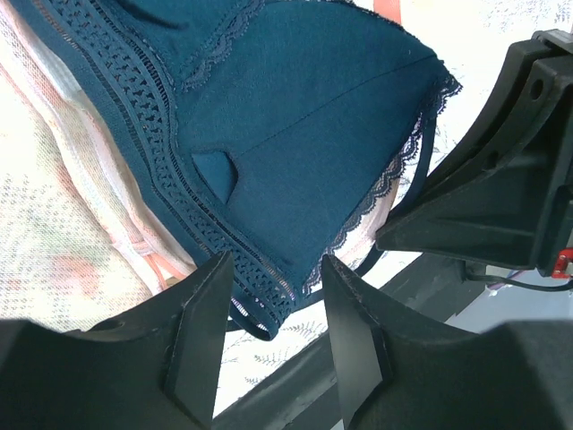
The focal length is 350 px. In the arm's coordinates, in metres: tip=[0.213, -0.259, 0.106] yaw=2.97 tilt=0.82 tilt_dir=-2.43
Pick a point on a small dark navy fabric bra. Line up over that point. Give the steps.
Small dark navy fabric bra: at (260, 116)
Spot straight below the gripper: (230, 234)
Gap right in the image ~ 0.021 m
Gap up in the image ~ 0.059 m
Image right, in the arm's axes = (cos(yaw), sin(yaw)) = (cos(2.97), sin(2.97)) = (-0.985, 0.171)
Image up, in the arm's axes = (-sin(yaw), cos(yaw)) = (-0.171, -0.985)
Move = gap right * image right + gap up * image up = 0.021 * (-0.985, 0.171) + 0.059 * (-0.171, -0.985) = (-0.031, -0.055) m
Target = tip + move = (0.213, -0.259) + (-0.031, -0.055) = (0.182, -0.314) m
Distance to move = sqrt((-0.031)**2 + (-0.055)**2) = 0.063 m
Already lined up (within 0.02 m)? 0.063 >= 0.02, so no
